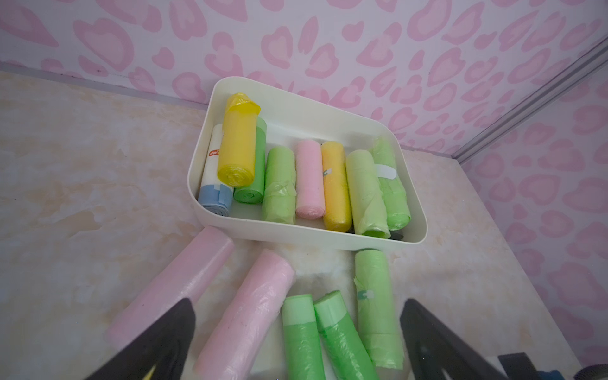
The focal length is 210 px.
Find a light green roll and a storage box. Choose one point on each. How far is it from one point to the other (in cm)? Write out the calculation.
Light green roll: pixel (376, 315), depth ≈ 27.4 cm
Storage box: pixel (298, 117), depth ≈ 42.6 cm
Gap in the image plane ≈ 30.4 cm
Depth gap = 42.6 - 27.4 = 15.2 cm
Total distance = sqrt(gap in the image plane^2 + depth gap^2) = sqrt(30.4^2 + 15.2^2) = 34.0 cm
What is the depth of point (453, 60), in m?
0.43
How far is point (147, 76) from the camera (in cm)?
37.9
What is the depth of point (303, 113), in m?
0.42
